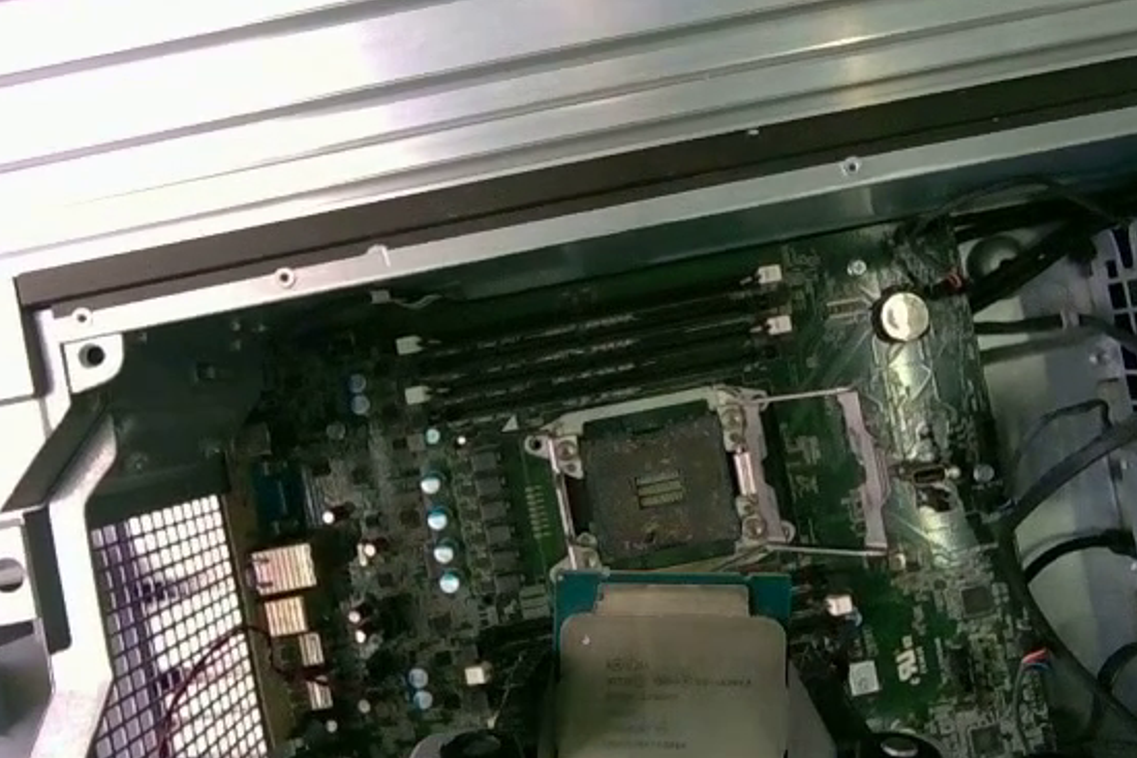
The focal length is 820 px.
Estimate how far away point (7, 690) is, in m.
0.355
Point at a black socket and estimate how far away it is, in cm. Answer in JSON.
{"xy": [658, 490], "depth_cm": 34.2}
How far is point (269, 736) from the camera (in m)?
0.307
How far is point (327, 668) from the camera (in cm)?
32.9
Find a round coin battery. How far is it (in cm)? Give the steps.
Location: (900, 314)
Endpoints: (871, 318), (929, 318)
Size in pixels = 929 - 871 = 58 px
True size ≈ 2.4 cm
Distance from the camera = focal length · true size / size in pixels = 820 · 2.4 / 58 = 33.9 cm
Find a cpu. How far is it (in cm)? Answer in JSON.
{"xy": [668, 705], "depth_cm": 15.3}
